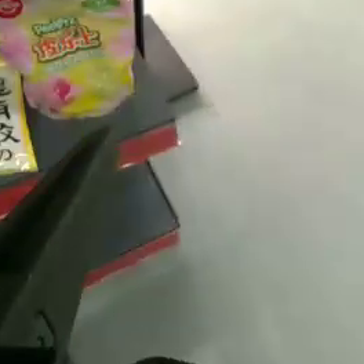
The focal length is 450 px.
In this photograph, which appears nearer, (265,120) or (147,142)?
(147,142)

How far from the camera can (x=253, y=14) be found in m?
1.517

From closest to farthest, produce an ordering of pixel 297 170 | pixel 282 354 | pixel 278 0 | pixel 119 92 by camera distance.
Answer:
1. pixel 119 92
2. pixel 282 354
3. pixel 297 170
4. pixel 278 0

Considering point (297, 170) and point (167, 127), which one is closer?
point (167, 127)

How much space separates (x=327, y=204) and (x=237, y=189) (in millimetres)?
262

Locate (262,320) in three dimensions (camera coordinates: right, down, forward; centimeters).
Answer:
(20.1, 33.8, 111.0)

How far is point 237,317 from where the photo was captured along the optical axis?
3.639 feet

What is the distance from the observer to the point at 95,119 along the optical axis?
0.698m

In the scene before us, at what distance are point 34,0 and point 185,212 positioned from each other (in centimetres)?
75.9

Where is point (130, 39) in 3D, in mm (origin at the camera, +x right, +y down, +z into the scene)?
(-66, -190, 615)

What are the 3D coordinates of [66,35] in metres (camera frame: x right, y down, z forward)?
(-0.137, -0.179, 0.575)

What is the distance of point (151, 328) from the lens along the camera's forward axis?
1.086 metres

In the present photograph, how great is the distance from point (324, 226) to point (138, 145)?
714 mm

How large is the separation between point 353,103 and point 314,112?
0.145 m

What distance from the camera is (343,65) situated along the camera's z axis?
4.818ft

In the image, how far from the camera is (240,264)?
116.7 cm

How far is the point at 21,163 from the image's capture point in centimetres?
64.8

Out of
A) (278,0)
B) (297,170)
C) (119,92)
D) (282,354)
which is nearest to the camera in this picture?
(119,92)

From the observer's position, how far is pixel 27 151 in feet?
2.145

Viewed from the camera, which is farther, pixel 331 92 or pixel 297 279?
pixel 331 92

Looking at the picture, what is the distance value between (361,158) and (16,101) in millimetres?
1021

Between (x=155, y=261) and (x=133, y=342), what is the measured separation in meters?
0.189

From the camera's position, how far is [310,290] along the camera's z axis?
3.758 feet
